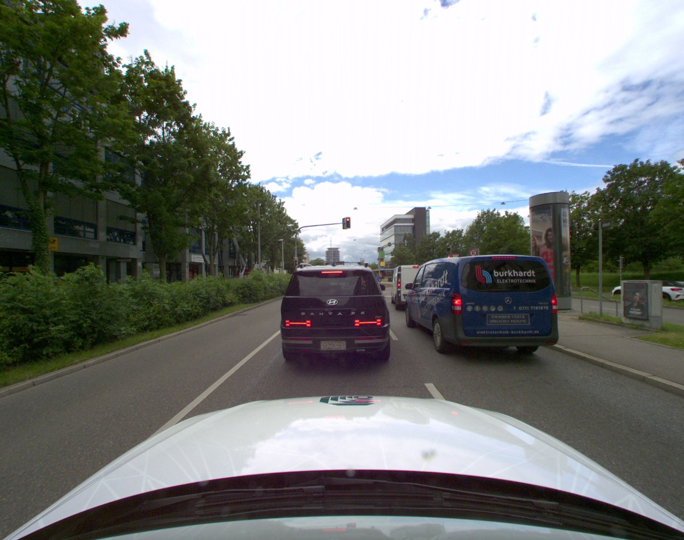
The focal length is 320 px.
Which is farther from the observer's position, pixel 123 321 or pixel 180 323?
pixel 180 323

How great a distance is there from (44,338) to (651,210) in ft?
140

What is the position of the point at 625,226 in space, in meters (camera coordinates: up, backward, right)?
(4.18, -32.01, 27.92)

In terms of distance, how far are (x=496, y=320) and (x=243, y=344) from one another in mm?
5371

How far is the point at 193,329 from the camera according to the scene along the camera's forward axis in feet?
33.7

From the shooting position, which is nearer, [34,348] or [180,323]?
[34,348]

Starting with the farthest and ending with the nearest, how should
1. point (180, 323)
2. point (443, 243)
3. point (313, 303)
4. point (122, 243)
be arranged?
1. point (443, 243)
2. point (122, 243)
3. point (180, 323)
4. point (313, 303)

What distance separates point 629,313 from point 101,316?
504 inches

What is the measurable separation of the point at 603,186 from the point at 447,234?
27502 mm

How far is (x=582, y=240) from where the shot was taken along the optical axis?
32729 millimetres

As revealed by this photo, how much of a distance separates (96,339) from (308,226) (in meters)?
22.5

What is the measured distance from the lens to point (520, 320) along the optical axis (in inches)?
217

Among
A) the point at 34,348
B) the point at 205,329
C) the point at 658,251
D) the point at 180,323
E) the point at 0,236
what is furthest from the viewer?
the point at 658,251

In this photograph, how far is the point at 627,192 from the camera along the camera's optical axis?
3171cm

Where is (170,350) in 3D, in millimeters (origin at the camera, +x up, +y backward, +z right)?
(-1801, -7326, -3884)

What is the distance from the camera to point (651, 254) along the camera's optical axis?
32638 millimetres

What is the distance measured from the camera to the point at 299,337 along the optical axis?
5.04 metres

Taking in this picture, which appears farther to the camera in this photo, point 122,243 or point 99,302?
point 122,243

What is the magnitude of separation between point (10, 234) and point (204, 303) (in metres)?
10.7

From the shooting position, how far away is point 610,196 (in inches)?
1310

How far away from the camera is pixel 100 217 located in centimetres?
2060

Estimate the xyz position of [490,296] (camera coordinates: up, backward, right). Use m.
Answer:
(-0.45, -5.47, 2.52)

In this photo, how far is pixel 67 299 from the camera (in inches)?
294
